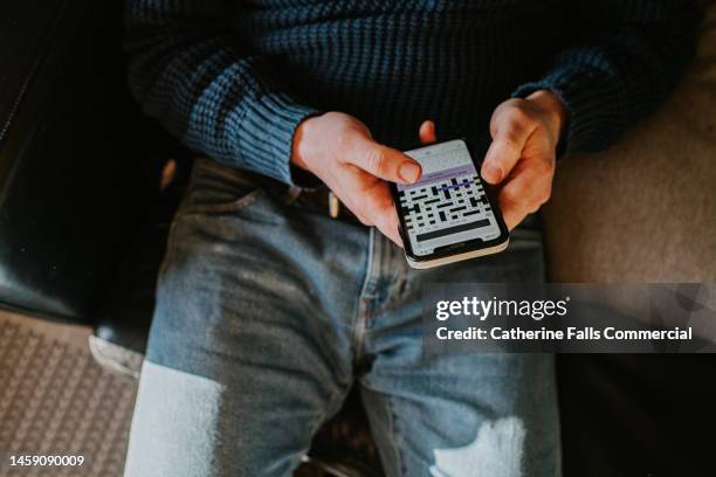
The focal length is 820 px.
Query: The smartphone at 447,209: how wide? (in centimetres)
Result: 8.3 cm
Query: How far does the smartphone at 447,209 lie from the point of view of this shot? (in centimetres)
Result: 70.9 cm
